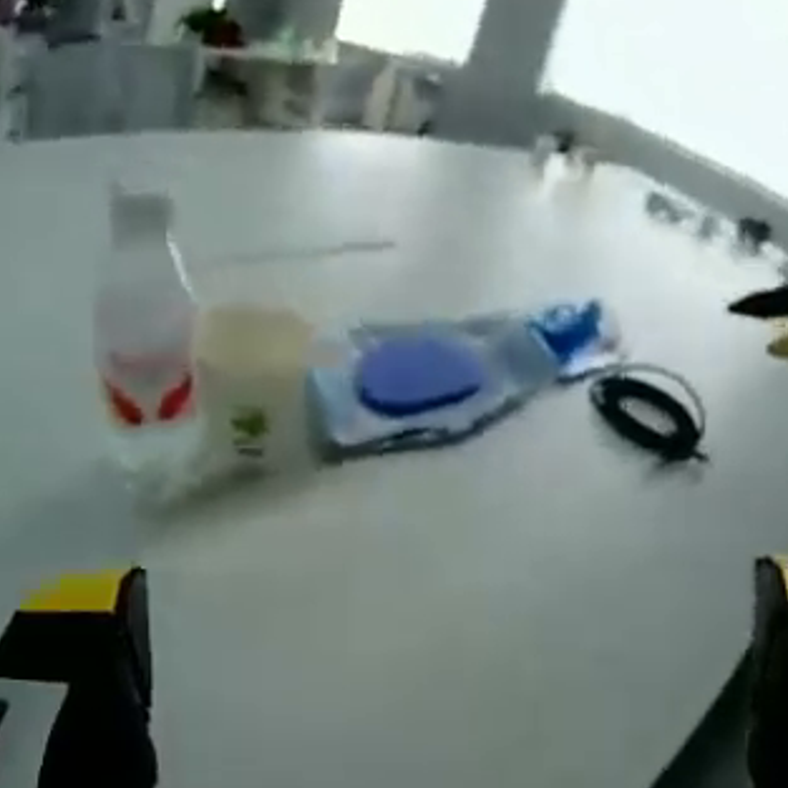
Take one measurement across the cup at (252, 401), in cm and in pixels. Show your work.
True span ≈ 10.2 cm
Endpoints: (251, 469), (255, 305)
Apparent span = √((255 - 251)² + (469 - 305)²) = 164 px
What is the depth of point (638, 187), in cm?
162.6
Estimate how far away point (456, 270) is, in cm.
65.3
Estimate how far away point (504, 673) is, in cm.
24.0
